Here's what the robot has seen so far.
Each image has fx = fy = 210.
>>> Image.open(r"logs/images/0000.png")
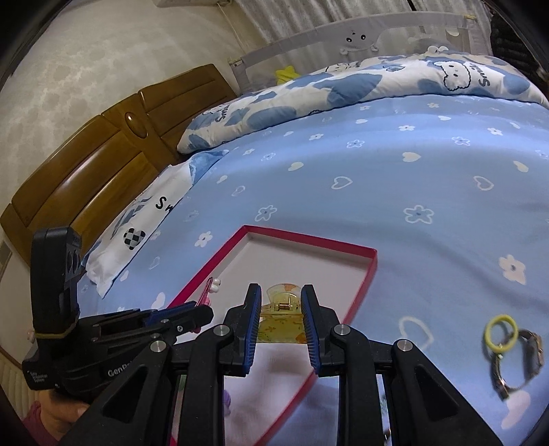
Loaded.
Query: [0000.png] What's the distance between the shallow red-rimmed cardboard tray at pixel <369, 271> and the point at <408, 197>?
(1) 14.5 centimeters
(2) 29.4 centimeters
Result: (1) 14.5 centimeters
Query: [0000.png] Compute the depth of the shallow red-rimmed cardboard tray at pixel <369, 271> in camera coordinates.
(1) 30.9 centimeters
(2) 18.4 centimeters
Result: (2) 18.4 centimeters
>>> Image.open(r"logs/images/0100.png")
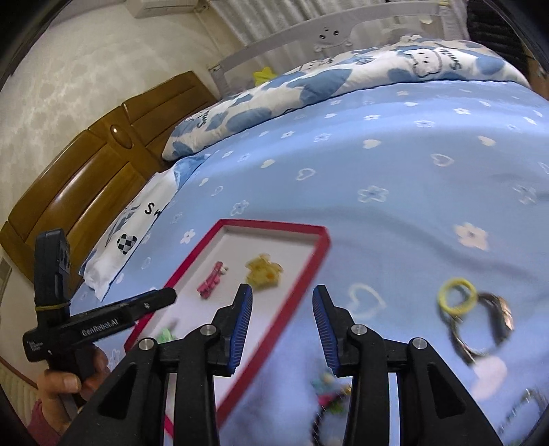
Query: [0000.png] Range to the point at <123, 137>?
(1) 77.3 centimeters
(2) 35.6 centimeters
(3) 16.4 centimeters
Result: (1) 77.3 centimeters
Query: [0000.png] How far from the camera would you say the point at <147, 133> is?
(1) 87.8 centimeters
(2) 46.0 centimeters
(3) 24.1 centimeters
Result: (1) 87.8 centimeters
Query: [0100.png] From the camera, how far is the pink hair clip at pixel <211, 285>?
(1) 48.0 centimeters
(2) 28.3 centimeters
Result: (2) 28.3 centimeters
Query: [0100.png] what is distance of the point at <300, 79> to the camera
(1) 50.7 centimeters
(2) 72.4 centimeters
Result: (2) 72.4 centimeters
